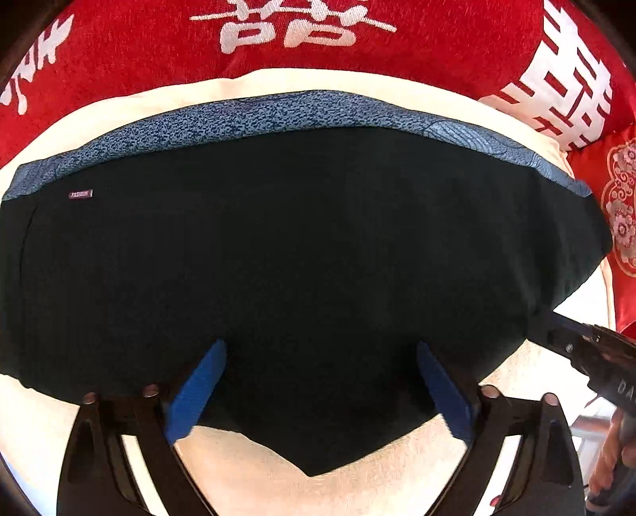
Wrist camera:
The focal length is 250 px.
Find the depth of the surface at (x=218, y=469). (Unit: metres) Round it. 0.10
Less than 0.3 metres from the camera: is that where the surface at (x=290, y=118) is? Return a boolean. True
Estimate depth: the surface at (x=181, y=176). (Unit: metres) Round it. 0.13
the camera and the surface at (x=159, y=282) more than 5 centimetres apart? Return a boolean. True
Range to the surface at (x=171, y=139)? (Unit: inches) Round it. 5
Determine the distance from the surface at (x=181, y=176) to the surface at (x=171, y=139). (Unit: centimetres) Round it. 3
